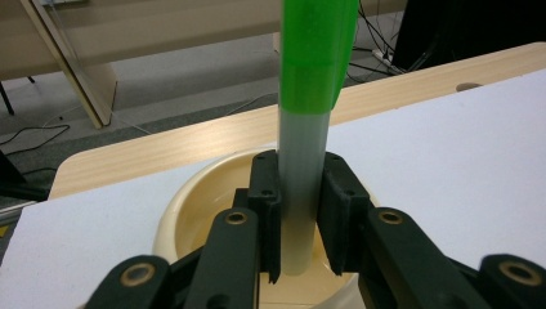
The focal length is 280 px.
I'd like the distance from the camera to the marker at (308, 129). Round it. 0.08m
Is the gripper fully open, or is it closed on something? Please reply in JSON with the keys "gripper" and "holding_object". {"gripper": "closed", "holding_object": true}
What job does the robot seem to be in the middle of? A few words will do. Moving a held object over a container
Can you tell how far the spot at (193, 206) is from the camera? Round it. 0.13m
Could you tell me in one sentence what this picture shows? A black gripper holds a green and whitish stick-shaped object above a cream round container on a white-covered wooden table, with grey carpet and cables in the background.
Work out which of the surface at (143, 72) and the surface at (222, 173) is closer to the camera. the surface at (222, 173)
